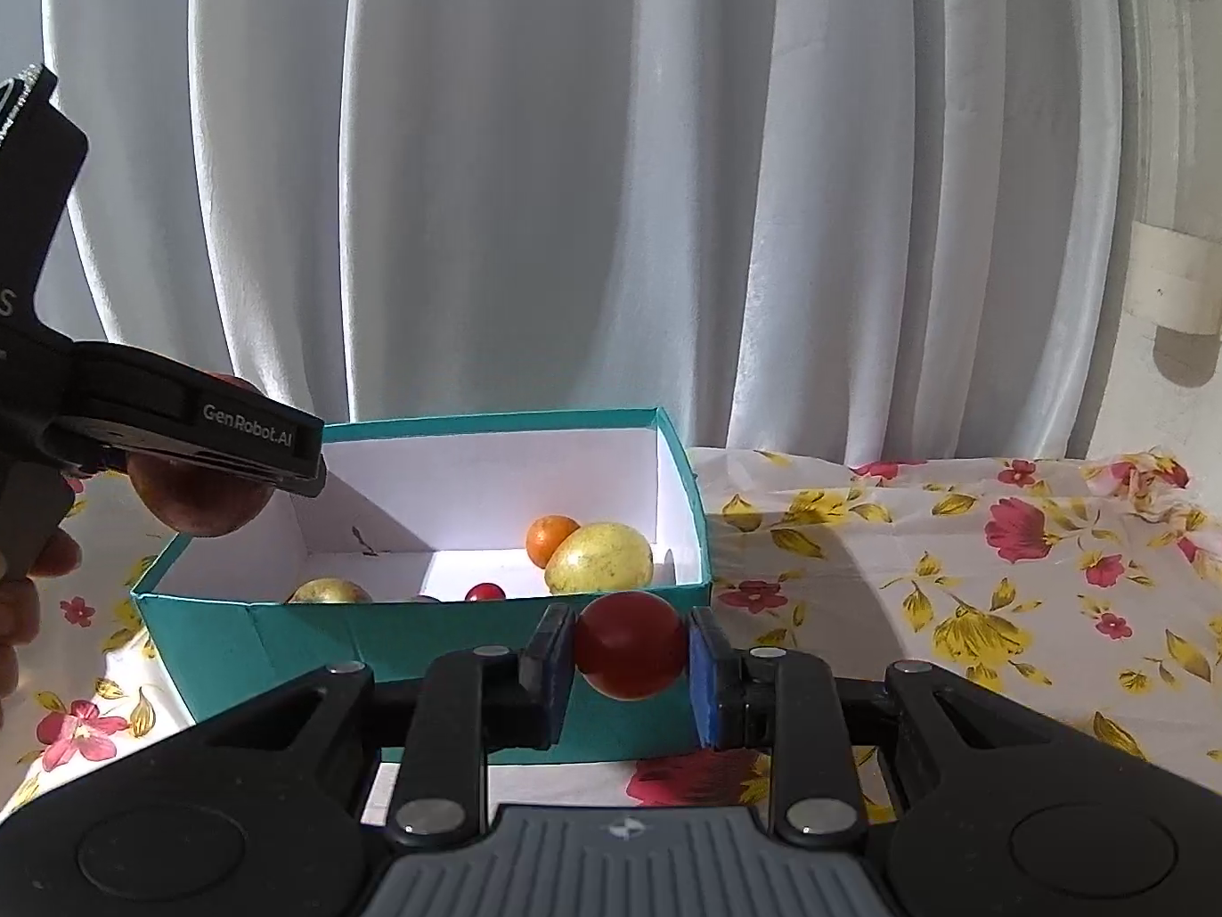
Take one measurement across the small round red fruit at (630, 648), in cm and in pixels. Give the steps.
True size ≈ 2.2 cm
Endpoints: (630, 592), (630, 700)
Apparent size = 700 - 592 = 108 px
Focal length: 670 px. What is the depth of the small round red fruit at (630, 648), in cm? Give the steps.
Distance = focal length * true size / apparent size = 670 * 2.2 / 108 = 13.6 cm
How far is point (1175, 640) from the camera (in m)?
0.341
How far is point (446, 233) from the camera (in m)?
0.494
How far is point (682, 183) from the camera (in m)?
0.493
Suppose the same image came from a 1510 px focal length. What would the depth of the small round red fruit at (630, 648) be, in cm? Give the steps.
Distance = focal length * true size / apparent size = 1510 * 2.2 / 108 = 30.8 cm
